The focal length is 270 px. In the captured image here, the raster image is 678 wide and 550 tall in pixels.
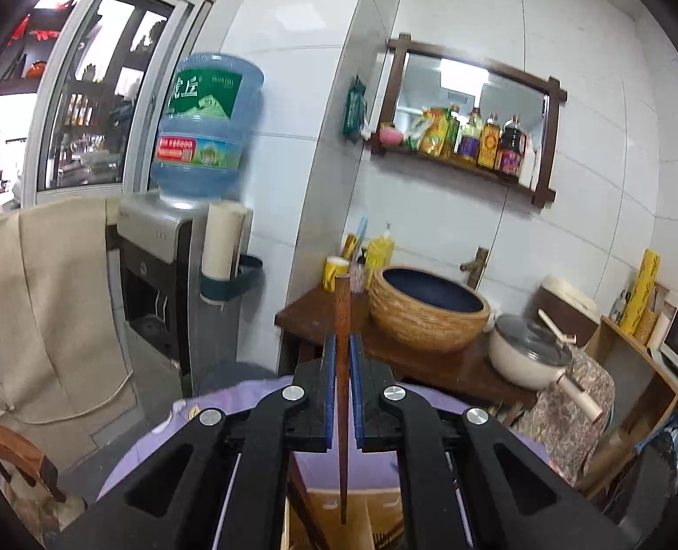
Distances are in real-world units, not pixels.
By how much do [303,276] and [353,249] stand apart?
0.264 meters

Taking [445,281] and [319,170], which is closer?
[319,170]

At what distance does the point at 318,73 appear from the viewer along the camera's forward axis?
0.585 metres

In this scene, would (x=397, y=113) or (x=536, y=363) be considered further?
(x=397, y=113)

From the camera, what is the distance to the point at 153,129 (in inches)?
24.20

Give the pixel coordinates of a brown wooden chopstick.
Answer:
(342,321)

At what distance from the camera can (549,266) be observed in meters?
0.847

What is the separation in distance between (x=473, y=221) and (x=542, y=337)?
507 mm

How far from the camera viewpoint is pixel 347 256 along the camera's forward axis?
103.6 cm

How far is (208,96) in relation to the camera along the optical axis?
471 mm

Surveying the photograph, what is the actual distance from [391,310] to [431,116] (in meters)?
0.702

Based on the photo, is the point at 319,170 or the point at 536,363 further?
the point at 319,170

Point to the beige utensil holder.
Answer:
(367, 531)

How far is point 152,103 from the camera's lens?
1.837ft

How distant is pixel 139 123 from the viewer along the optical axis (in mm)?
554

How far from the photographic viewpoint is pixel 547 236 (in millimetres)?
827

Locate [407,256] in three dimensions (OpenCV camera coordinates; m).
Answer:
(0.270, -0.074, 1.039)

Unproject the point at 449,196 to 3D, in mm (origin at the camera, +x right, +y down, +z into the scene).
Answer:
(417, -297, 930)

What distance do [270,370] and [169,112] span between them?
853 mm
